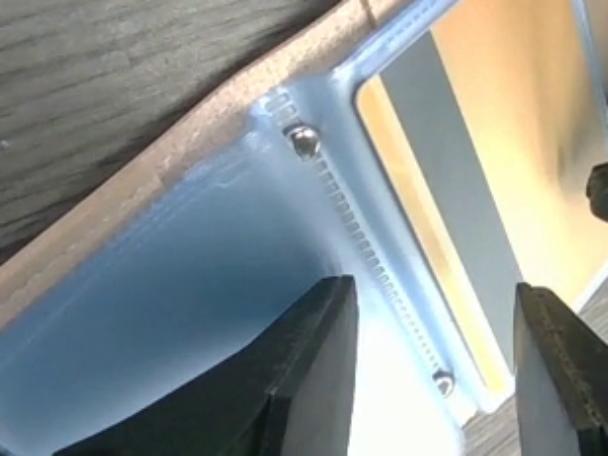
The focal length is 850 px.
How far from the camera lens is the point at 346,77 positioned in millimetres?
141

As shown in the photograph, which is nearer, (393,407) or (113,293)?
(113,293)

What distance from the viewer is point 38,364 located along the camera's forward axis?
5.16 inches

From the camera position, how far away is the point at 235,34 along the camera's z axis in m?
0.133

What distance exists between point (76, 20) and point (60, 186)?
0.92 inches

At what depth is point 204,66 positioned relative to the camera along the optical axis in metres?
0.132

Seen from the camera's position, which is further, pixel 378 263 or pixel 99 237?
pixel 378 263

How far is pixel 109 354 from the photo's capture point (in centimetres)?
13.6

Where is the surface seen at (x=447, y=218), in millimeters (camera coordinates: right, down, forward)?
(28, -2, 163)

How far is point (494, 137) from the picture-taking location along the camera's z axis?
0.163m

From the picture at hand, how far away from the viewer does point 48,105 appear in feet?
0.399

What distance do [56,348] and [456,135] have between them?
7.7cm

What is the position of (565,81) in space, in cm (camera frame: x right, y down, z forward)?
(5.4, -3.0, 17.0)

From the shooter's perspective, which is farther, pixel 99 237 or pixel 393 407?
pixel 393 407

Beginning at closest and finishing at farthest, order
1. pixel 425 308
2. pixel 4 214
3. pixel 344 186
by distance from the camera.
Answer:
pixel 4 214 → pixel 344 186 → pixel 425 308

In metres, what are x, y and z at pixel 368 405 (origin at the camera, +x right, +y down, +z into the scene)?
(0.013, 0.035, 0.172)

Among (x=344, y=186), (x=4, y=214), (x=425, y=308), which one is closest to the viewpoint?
(x=4, y=214)

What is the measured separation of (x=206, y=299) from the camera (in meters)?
0.142

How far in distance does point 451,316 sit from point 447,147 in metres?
0.038

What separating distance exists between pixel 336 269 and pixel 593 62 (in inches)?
2.86

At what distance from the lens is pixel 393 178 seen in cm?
15.3

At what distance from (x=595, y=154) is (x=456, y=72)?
0.051 meters

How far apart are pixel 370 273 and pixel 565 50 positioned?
61 mm
